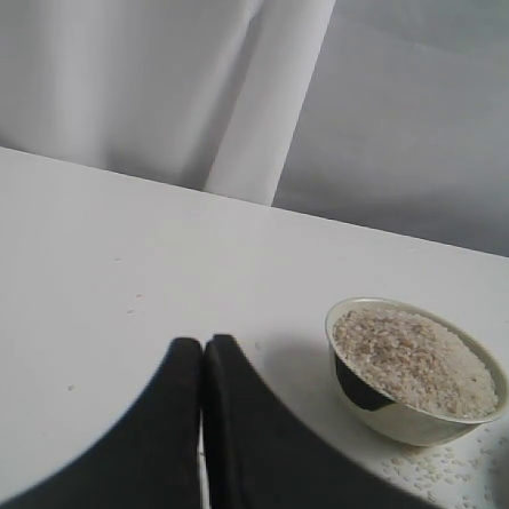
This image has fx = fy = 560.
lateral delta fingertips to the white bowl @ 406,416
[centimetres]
Estimate: 12.4 centimetres to the right.
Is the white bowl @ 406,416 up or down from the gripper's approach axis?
It's down in the gripper's frame.
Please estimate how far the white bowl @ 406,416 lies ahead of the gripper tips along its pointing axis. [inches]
7.2 inches ahead.
